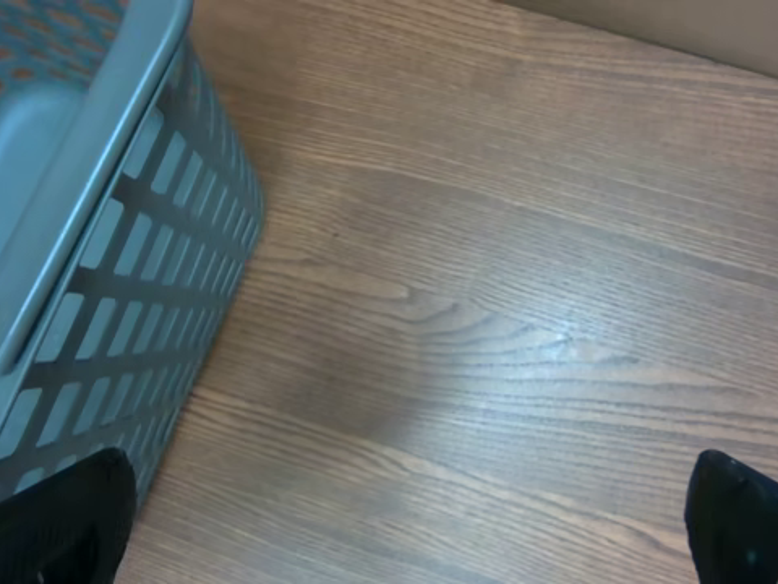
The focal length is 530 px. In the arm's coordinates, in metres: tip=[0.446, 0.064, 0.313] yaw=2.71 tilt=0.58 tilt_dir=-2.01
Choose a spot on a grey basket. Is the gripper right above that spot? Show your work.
Grey basket: pixel (73, 201)
Going straight down, the gripper lands at: (399, 385)
Error right in the picture ≈ -0.095 m
Error up in the picture ≈ 0.065 m
Picture right, in the arm's axes = (cos(yaw), sin(yaw)) = (cos(2.71), sin(2.71)) = (-0.908, 0.418)
Picture up, in the arm's axes = (-sin(yaw), cos(yaw)) = (-0.418, -0.908)
Move = error right · picture right + error up · picture up = -0.095 · (-0.908, 0.418) + 0.065 · (-0.418, -0.908) = (0.059, -0.099) m
New position = tip + move = (0.446, 0.064) + (0.059, -0.099) = (0.505, -0.035) m
Distance to move = √(0.059² + (-0.099)²) = 0.115 m
Lined up (within 0.02 m)? 0.115 ≥ 0.02, so no
